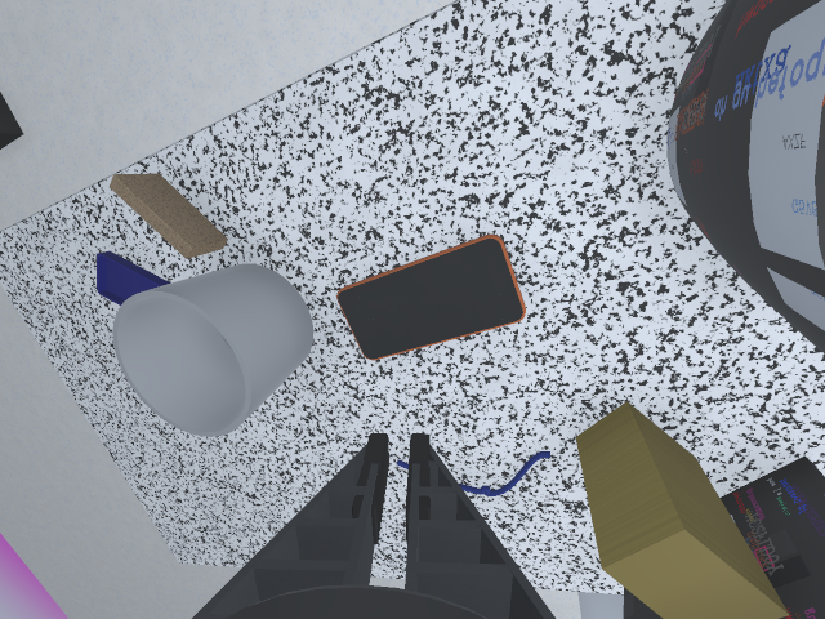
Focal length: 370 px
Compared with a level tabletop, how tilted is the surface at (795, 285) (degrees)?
87 degrees.
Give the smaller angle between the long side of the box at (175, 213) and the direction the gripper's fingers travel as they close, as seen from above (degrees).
43 degrees.
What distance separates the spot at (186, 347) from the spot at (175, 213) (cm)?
12.1 cm.
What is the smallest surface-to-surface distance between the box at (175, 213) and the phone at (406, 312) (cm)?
11.5 cm.
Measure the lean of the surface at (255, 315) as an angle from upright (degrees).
2 degrees.
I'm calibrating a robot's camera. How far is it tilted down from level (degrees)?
64 degrees.
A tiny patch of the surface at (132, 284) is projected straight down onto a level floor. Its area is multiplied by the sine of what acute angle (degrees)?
90 degrees.
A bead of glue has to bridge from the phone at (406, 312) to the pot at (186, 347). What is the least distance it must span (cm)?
3.6 cm.
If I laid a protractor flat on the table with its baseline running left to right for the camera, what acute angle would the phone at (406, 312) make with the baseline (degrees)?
23 degrees.
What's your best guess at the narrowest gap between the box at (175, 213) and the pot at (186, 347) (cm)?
1.5 cm.
